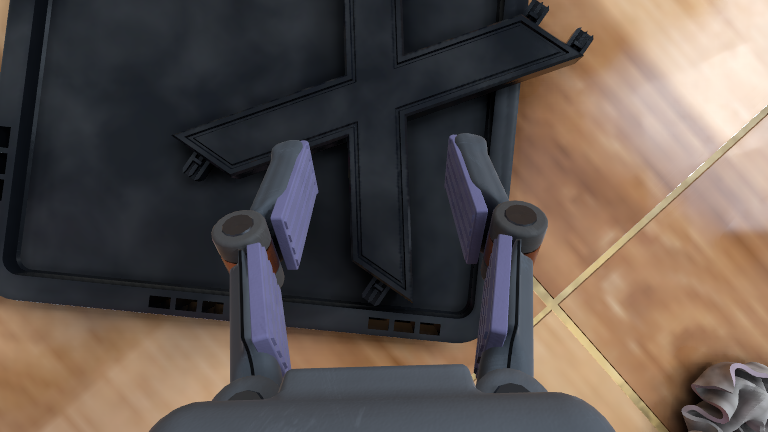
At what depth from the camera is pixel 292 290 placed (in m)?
0.186

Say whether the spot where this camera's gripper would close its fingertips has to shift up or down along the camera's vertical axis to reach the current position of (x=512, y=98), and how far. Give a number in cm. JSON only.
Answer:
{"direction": "up", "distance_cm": 4.7}

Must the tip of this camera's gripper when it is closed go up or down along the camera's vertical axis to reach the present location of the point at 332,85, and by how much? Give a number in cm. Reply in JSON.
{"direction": "up", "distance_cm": 5.0}

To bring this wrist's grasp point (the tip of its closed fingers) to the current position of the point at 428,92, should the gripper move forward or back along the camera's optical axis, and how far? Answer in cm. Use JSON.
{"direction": "forward", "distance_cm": 3.8}

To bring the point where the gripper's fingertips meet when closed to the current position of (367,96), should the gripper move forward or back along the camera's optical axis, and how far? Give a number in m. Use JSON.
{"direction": "forward", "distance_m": 0.039}

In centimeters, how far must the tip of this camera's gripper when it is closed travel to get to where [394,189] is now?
3.8

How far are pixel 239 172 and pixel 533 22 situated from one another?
0.158 meters

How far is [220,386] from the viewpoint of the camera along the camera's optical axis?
0.195 meters

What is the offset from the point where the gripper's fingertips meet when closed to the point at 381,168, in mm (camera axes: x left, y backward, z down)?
(0, -38, -10)

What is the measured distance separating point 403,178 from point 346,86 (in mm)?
52

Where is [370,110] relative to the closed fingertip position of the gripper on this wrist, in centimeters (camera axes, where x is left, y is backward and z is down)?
(0.5, -3.9, -3.8)

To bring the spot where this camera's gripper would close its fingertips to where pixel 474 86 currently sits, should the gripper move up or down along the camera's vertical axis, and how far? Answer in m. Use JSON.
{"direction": "up", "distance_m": 0.049}

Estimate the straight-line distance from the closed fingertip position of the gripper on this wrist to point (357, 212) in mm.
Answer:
41

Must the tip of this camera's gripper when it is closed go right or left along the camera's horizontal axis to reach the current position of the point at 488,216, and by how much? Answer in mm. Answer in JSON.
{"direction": "right", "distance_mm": 34}

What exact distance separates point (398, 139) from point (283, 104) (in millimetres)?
58

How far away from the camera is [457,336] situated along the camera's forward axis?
0.181m

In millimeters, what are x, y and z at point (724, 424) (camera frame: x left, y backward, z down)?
(-177, -189, 108)

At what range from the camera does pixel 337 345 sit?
0.197 meters

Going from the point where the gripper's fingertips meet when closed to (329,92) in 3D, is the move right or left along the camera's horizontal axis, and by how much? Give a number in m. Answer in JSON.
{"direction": "left", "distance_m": 0.025}

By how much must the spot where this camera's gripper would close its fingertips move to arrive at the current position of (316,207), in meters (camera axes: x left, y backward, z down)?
(0.033, -0.051, 0.008)
